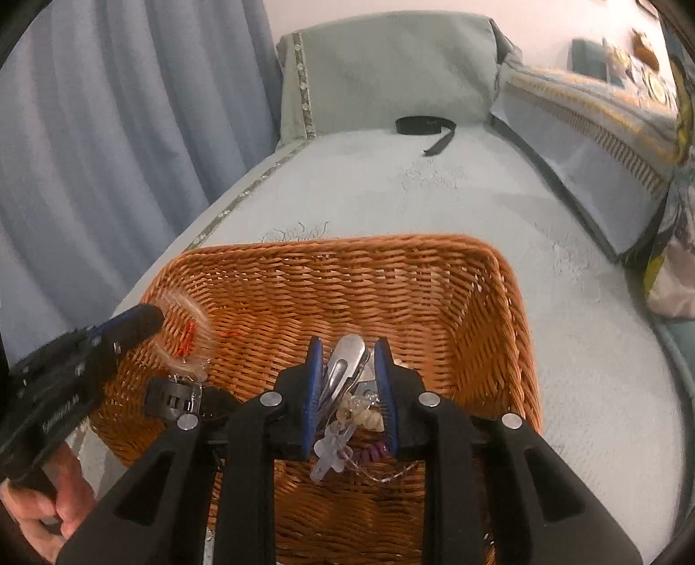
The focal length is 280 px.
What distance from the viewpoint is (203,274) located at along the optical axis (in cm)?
23.9

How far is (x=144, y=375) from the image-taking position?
0.177 metres

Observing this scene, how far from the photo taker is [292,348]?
0.655ft

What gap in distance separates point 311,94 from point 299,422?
1.021 meters

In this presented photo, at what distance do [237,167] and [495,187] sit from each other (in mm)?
693

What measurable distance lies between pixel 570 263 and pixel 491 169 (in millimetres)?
275

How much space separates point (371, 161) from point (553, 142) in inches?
15.29

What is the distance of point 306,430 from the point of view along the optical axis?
0.226 ft

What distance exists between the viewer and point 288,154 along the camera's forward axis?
0.735 m

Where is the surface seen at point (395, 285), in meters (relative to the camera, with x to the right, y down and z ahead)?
(0.034, 0.002, 0.192)

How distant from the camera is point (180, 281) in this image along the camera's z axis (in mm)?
233

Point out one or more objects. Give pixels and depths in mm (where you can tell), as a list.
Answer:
- bed (440, 192): 372 mm
- blurred clear beaded bracelet (191, 335)
- wicker basket (351, 259): 193 mm
- silver hair clip (347, 362)

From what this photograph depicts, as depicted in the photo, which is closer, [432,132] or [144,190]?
[144,190]

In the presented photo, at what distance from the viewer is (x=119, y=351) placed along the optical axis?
10.7 cm

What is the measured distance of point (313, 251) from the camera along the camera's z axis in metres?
0.198

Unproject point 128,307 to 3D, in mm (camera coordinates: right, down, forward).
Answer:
(-350, 40, 335)

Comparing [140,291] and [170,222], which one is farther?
[170,222]
